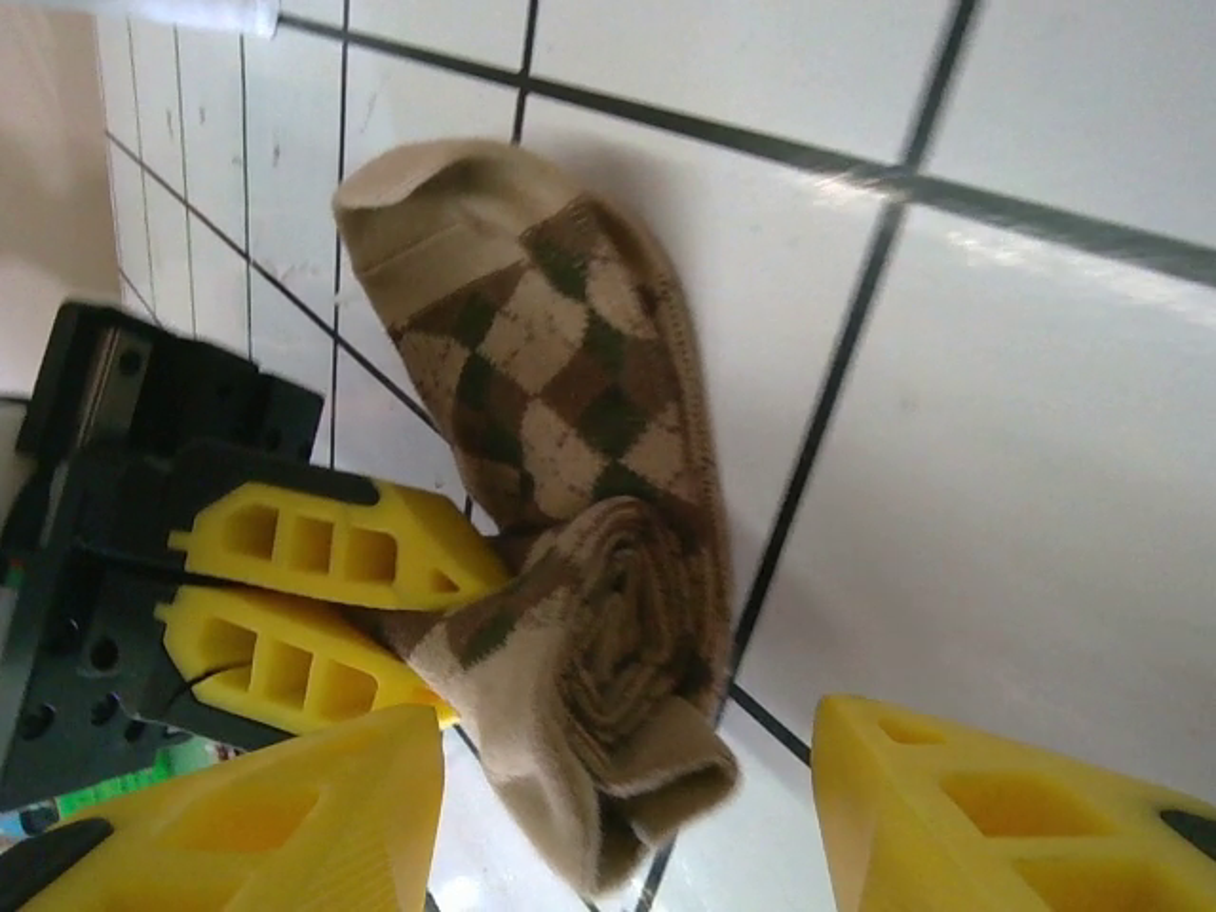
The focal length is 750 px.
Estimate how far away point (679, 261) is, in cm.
14.6
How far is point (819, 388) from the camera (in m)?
0.127
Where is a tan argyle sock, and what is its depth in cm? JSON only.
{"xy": [570, 418], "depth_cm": 15.5}
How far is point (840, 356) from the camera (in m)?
0.123
